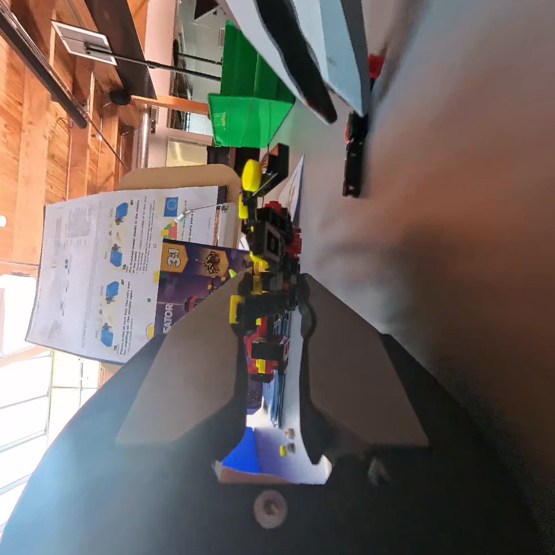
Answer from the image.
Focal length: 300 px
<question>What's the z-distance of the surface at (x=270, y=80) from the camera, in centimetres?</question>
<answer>35.4 centimetres.</answer>
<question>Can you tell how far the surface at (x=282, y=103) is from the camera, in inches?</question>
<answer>14.8 inches.</answer>
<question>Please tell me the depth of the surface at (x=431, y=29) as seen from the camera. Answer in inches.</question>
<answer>4.8 inches.</answer>
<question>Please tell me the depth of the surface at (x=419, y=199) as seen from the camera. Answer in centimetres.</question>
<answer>11.3 centimetres.</answer>
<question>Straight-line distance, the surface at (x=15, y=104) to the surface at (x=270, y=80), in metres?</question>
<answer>5.156 metres.</answer>
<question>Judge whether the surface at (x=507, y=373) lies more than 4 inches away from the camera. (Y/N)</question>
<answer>N.</answer>
